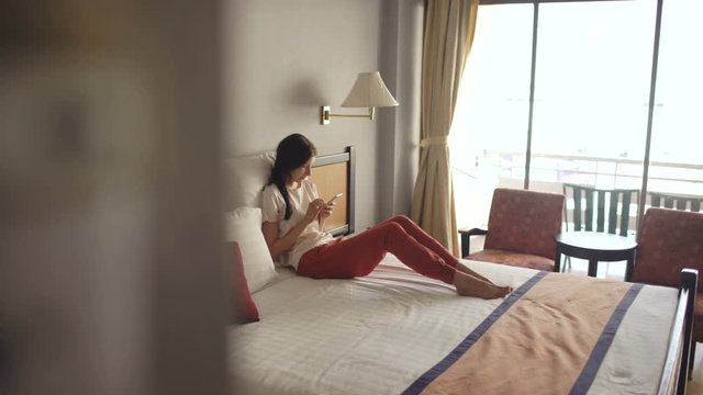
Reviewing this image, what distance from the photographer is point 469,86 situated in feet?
17.0

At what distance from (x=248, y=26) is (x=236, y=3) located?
296cm

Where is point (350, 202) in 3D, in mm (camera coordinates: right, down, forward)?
(-4, 33, 4336)

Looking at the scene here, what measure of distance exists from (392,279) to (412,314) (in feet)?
1.69

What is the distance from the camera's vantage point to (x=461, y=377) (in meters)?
2.10

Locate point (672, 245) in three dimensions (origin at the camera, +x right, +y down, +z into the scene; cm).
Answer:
(194, 29, 389)

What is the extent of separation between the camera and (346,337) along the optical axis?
243 cm

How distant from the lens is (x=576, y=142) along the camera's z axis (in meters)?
5.18

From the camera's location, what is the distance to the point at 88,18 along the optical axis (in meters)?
0.32

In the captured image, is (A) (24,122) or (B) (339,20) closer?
(A) (24,122)

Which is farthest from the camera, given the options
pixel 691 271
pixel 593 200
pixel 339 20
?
pixel 593 200

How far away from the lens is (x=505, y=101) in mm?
5254

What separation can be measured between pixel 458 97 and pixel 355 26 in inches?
45.8

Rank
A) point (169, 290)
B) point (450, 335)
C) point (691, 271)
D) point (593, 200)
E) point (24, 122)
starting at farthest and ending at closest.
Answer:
point (593, 200), point (691, 271), point (450, 335), point (169, 290), point (24, 122)

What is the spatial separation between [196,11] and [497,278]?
120 inches

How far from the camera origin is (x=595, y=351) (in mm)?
2338

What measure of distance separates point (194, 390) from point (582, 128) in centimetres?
515

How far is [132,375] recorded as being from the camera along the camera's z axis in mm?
370

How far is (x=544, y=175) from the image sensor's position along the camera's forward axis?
5.30 m

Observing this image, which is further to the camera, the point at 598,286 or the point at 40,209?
the point at 598,286

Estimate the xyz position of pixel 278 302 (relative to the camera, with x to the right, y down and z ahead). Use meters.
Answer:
(-0.32, 0.46, 2.84)

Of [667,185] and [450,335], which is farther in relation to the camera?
[667,185]

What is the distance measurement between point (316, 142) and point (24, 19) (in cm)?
367
